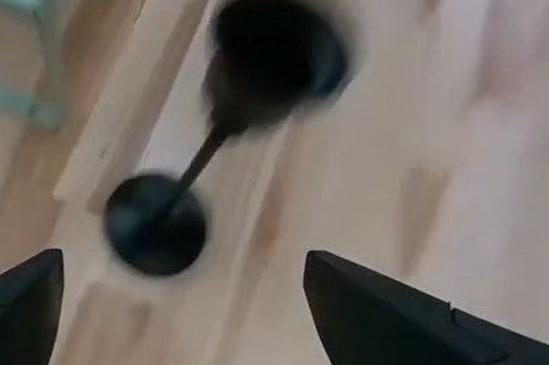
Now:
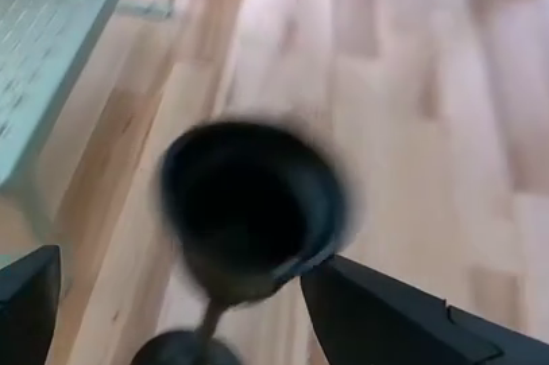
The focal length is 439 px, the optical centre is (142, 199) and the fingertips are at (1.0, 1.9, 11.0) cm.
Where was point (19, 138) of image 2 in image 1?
out of view
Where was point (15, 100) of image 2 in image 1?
out of view
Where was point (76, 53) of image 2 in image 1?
out of view
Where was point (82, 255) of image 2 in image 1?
[76, 94]
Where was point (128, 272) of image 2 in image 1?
[118, 116]
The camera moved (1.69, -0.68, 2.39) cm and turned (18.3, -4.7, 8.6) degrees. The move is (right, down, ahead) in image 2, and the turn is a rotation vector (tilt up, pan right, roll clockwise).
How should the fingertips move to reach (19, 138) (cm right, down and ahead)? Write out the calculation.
Same point in image 1: out of view, so can't triangulate
Estimated depth ≈ 16.8 cm
Right of the camera = (x − centre x) × depth ÷ focal length = (19 − 142) × 16.8 ÷ 439 = -4.7 cm
Down from the camera = (y − centre y) × depth ÷ focal length = (138 − 199) × 16.8 ÷ 439 = -2.3 cm
Offset = (right, down, depth) − fingertips = (-4.7, -2.3, 16.8) − (1.0, 1.9, 11.0) = (-5.7, -4.2, 5.8) cm
Would closing now pinch that exact spot? no
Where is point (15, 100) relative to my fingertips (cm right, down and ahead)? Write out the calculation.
Same point in image 1: out of view, so can't triangulate
Estimated depth ≈ 18.0 cm
Right of the camera = (x − centre x) × depth ÷ focal length = (15 − 142) × 18.0 ÷ 439 = -5.2 cm
Down from the camera = (y − centre y) × depth ÷ focal length = (100 − 199) × 18.0 ÷ 439 = -4.1 cm
Offset = (right, down, depth) − fingertips = (-5.2, -4.1, 18.0) − (1.0, 1.9, 11.0) = (-6.2, -6.0, 7.0) cm
Would closing now pinch that exact spot? no
